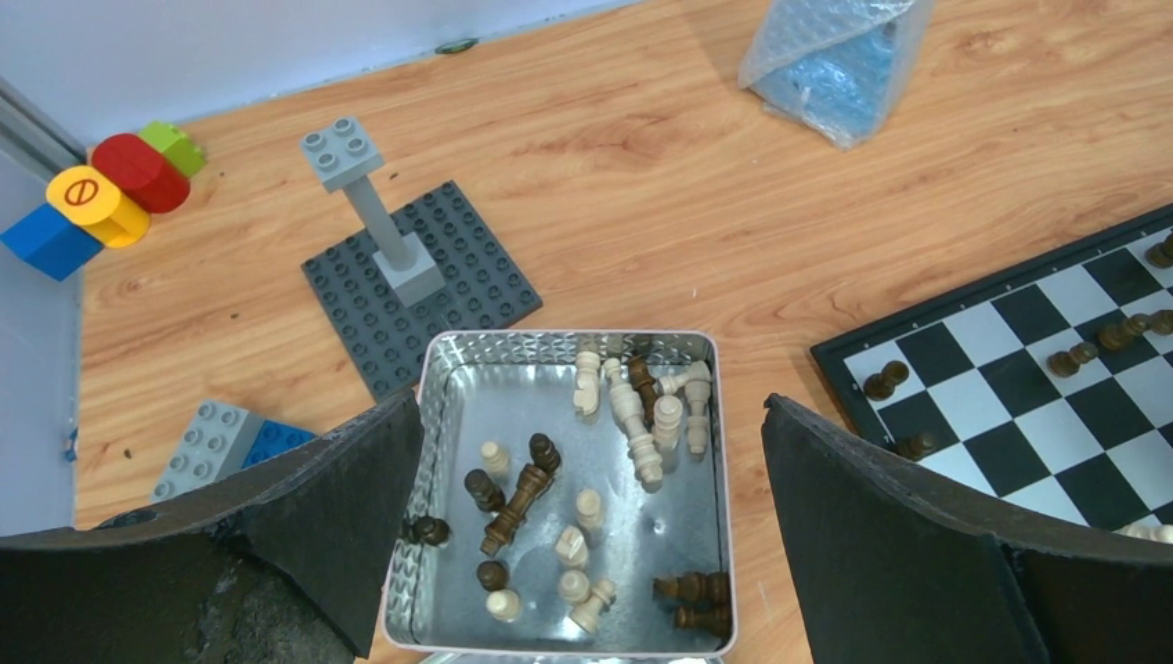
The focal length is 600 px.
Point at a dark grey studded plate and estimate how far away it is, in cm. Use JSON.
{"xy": [486, 298], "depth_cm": 41.2}
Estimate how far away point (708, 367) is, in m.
0.368
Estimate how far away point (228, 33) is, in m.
0.471
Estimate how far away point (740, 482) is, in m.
0.363
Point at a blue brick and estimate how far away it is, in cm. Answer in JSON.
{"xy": [46, 241], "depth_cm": 41.6}
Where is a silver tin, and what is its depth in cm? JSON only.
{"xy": [498, 374], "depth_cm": 39.4}
